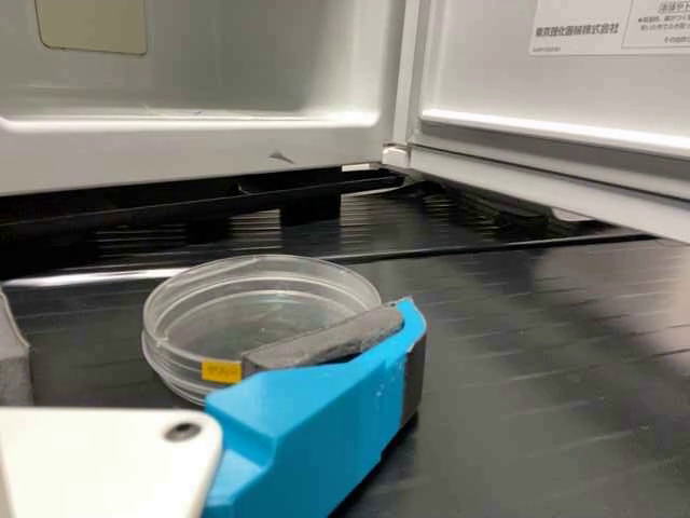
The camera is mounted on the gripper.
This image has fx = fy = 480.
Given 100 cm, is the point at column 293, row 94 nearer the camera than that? Yes
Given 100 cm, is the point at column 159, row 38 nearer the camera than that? Yes
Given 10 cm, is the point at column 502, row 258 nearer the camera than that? No
